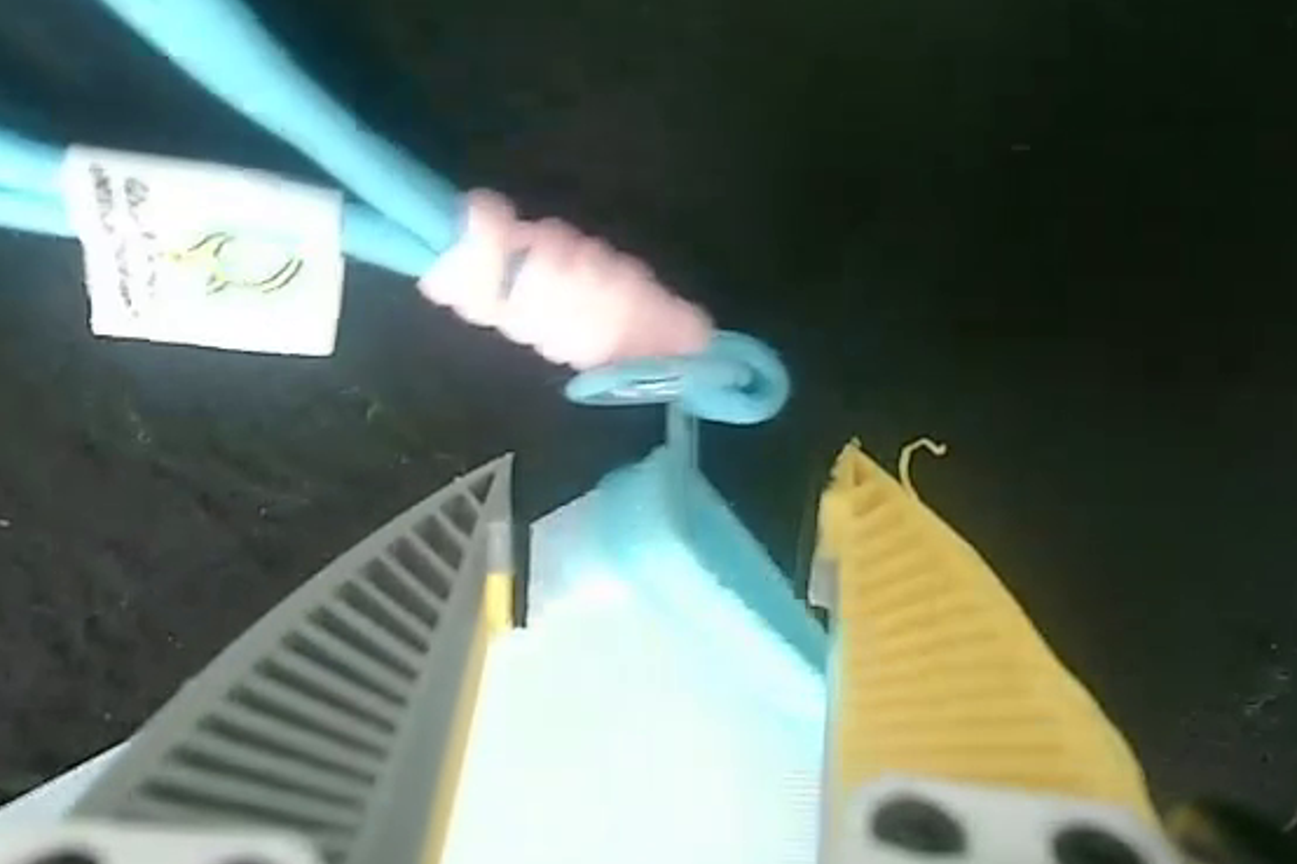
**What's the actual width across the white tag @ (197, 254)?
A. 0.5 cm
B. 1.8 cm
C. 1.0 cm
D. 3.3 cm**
D. 3.3 cm

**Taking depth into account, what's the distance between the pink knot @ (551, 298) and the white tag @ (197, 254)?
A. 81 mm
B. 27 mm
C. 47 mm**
C. 47 mm

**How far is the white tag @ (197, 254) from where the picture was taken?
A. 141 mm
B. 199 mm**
A. 141 mm

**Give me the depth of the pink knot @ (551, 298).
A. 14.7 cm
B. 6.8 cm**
A. 14.7 cm

